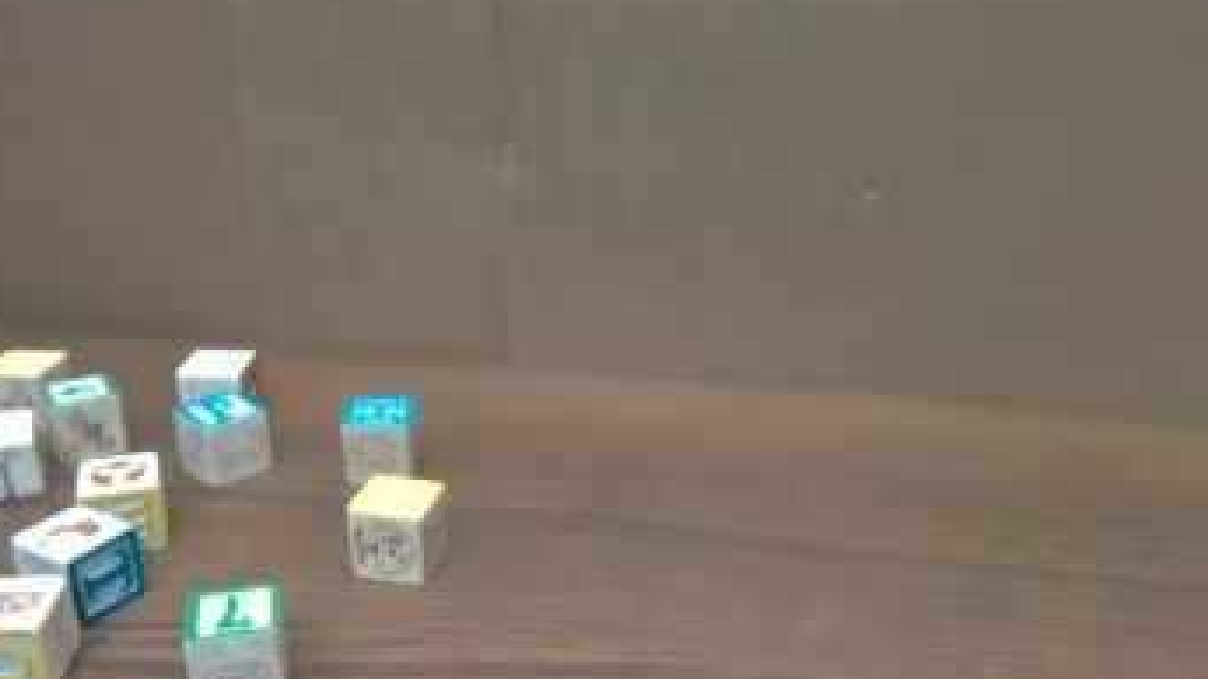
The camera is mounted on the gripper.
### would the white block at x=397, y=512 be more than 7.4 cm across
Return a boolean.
false

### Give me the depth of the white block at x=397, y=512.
44.0 cm

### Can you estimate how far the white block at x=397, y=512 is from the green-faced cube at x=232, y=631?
8.6 cm

